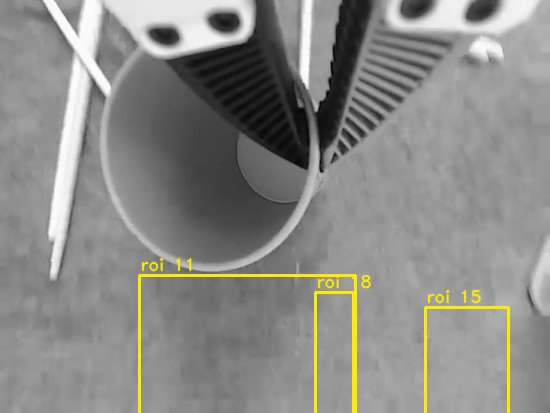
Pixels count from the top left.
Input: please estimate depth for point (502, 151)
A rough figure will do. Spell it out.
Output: two hundred forty-four millimetres
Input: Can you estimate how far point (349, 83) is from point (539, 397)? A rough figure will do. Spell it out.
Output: two hundred sixty-eight millimetres
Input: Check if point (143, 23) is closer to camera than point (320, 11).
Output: yes
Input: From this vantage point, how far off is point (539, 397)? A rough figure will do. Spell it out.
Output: two hundred fifty millimetres
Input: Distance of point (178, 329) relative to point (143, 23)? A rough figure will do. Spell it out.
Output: one hundred eighty millimetres
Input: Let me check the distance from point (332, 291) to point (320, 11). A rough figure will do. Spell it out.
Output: one hundred sixty-four millimetres
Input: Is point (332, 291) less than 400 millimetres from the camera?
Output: yes
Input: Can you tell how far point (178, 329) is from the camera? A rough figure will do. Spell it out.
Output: two hundred sixteen millimetres
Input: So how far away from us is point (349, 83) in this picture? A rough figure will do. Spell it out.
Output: ninety-four millimetres
